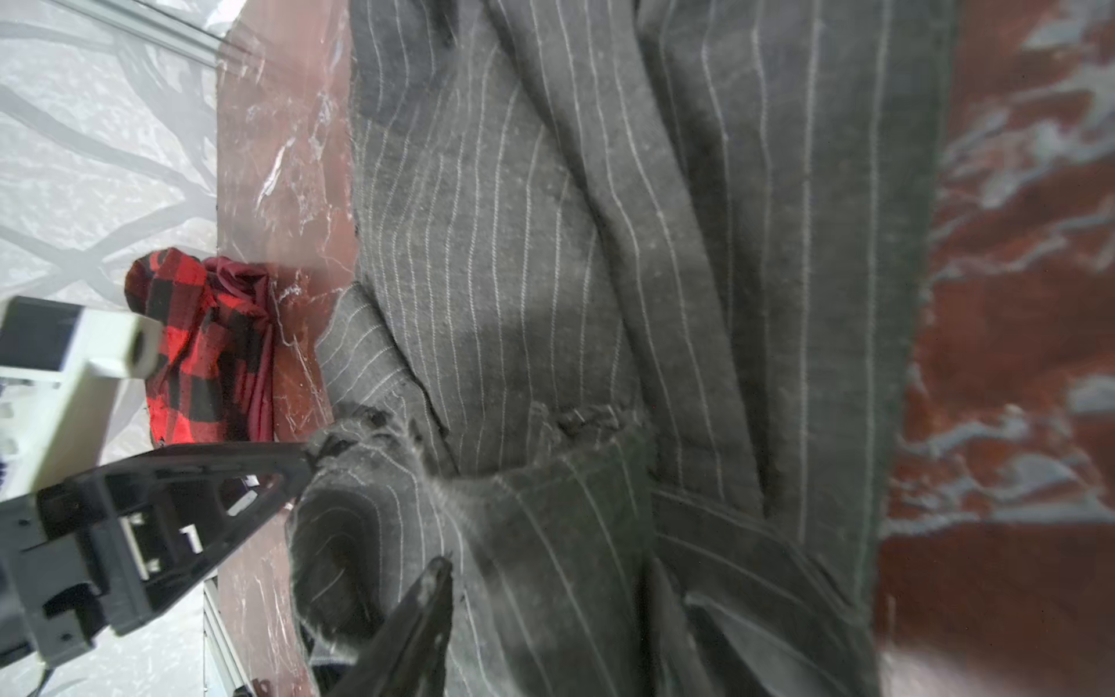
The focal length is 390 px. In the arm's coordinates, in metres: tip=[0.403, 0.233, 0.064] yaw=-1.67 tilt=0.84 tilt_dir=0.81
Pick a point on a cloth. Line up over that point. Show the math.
Cloth: at (613, 344)
Where the gripper would land: (638, 511)
Offset right in the picture ≈ 0.005 m (measured parallel to the ground, though from here the point appears left of the landing spot)
Offset up in the picture ≈ 0.053 m
Picture right, in the arm's axes = (cos(yaw), sin(yaw)) = (cos(-1.67), sin(-1.67)) = (-0.099, -0.995)
Picture up, in the arm's axes = (-sin(yaw), cos(yaw)) = (0.995, -0.099)
Move = offset right · picture right + offset up · picture up = 0.005 · (-0.099, -0.995) + 0.053 · (0.995, -0.099) = (0.052, -0.010) m
Target = tip + move = (0.403, 0.233) + (0.052, -0.010) = (0.455, 0.223) m
Length of the move = √(0.052² + (-0.010)²) = 0.053 m
Lined up before the move (within 0.02 m)? 0.053 ≥ 0.02, so no
